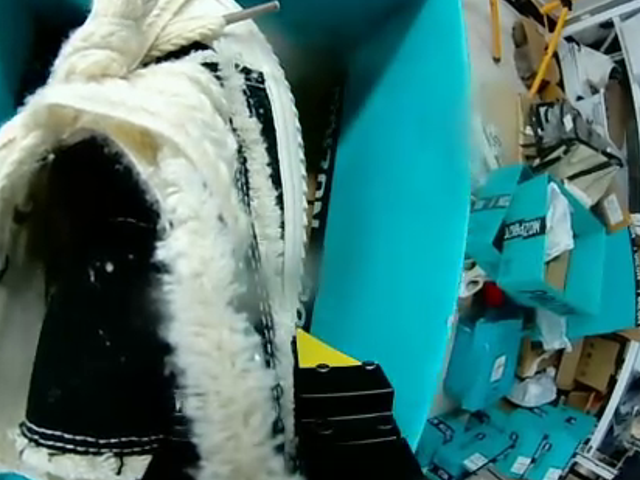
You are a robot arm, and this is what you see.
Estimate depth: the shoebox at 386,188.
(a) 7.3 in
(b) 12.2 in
a
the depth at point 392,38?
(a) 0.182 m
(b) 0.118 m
a
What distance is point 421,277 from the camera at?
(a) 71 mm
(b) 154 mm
b
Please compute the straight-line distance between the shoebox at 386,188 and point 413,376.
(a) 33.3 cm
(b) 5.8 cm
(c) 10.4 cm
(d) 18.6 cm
c
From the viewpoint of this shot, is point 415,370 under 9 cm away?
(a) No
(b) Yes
a
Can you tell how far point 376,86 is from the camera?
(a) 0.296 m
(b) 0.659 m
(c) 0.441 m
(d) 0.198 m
d
